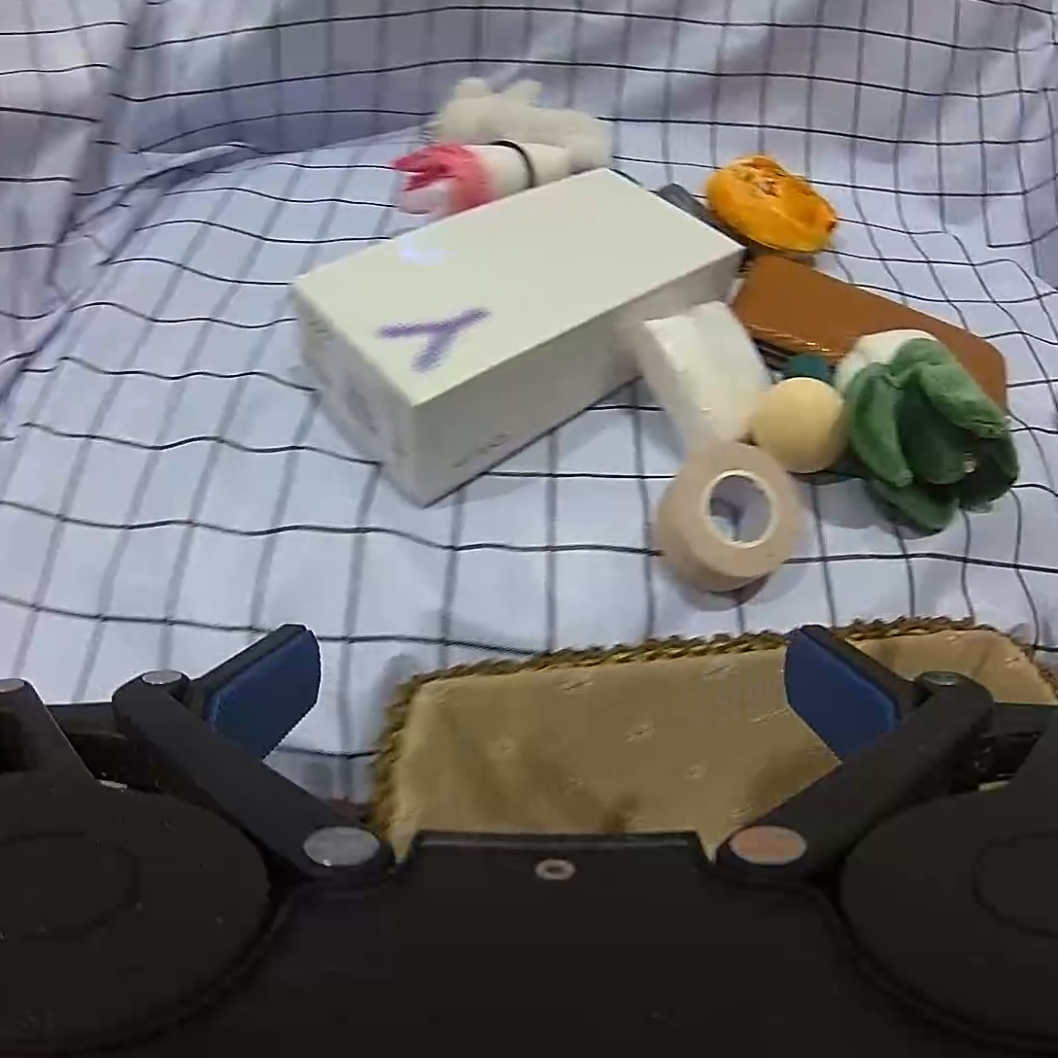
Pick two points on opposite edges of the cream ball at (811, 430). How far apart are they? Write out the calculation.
Real size ~ 3.7 cm
Opposite edges: (764, 394), (841, 453)
Size in the image = sqrt((841 - 764)**2 + (453 - 394)**2) = 97 px
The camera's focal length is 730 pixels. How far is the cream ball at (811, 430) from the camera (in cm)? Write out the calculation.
Depth = focal length * real size / size in the image = 730 * 3.7 / 97 = 27.8 cm
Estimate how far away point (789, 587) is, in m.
0.244
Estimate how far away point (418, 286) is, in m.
0.258
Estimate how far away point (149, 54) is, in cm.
36.5
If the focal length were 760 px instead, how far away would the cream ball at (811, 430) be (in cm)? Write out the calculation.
Depth = focal length * real size / size in the image = 760 * 3.7 / 97 = 29.0 cm
